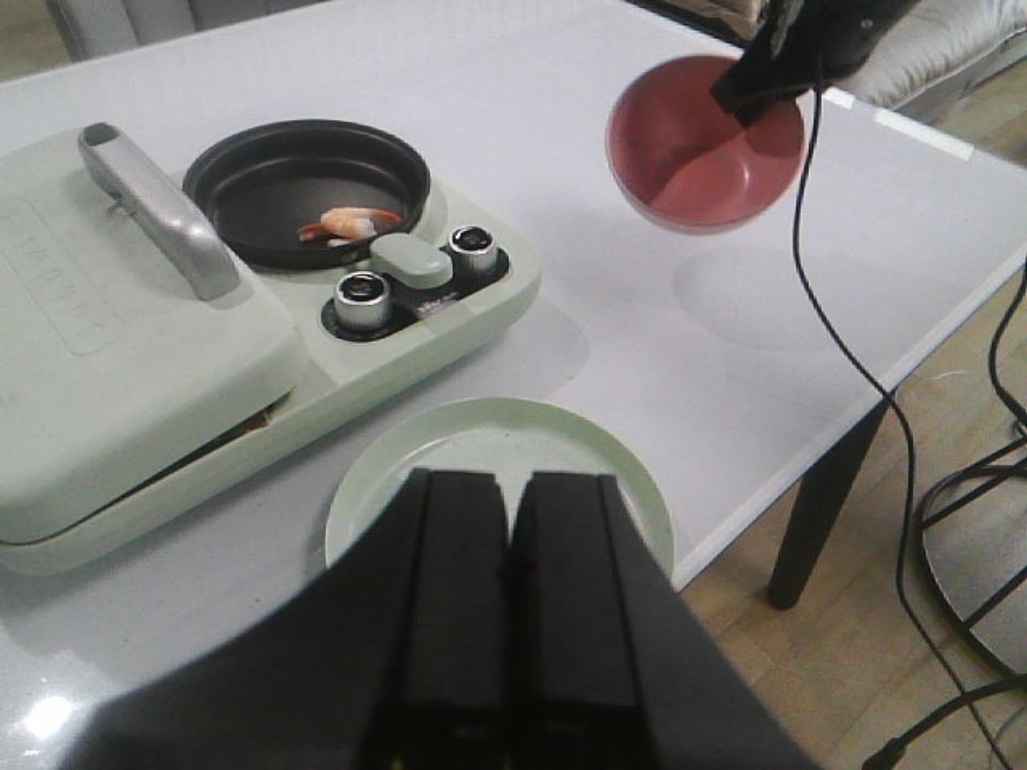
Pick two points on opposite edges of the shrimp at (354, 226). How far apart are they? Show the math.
Actual size: about 6.3 cm
Opposite edges: (302, 226), (395, 226)
Size in pixels = 395 - 302 = 93 px
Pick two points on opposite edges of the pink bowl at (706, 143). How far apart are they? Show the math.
Actual size: about 12.4 cm
Opposite edges: (625, 91), (775, 199)
Size in pixels = sqrt((775 - 625)^2 + (199 - 91)^2) = 185 px
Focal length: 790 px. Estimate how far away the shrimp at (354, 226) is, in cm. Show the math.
Distance from the camera = focal length * actual size / size in pixels = 790 * 6.3 / 93 = 53.5 cm
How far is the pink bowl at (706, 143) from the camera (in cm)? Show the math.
Distance from the camera = focal length * actual size / size in pixels = 790 * 12.4 / 185 = 53.0 cm
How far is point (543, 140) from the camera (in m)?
0.770
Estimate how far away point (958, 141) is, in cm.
80.9
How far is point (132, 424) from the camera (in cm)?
36.2
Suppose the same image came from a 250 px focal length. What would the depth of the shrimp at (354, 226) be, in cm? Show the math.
Distance from the camera = focal length * actual size / size in pixels = 250 * 6.3 / 93 = 16.9 cm
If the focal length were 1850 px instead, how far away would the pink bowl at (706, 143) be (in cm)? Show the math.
Distance from the camera = focal length * actual size / size in pixels = 1850 * 12.4 / 185 = 124.0 cm
